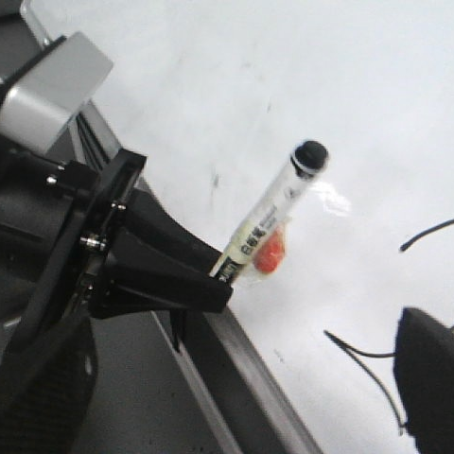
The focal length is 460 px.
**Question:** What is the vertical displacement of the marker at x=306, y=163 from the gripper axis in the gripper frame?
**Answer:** 0.9 inches up

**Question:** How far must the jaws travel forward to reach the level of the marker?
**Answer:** ~3.6 inches

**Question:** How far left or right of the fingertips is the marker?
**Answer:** 1.0 inches right

